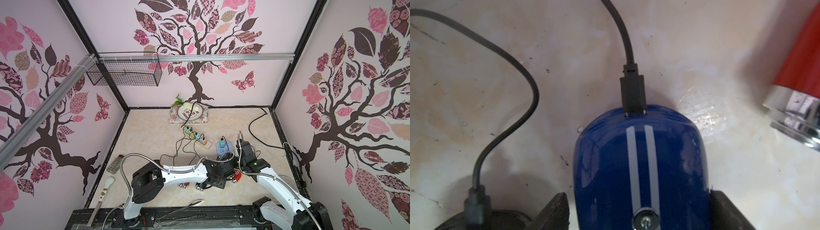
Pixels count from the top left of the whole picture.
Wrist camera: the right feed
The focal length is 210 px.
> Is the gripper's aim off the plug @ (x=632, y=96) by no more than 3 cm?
No.
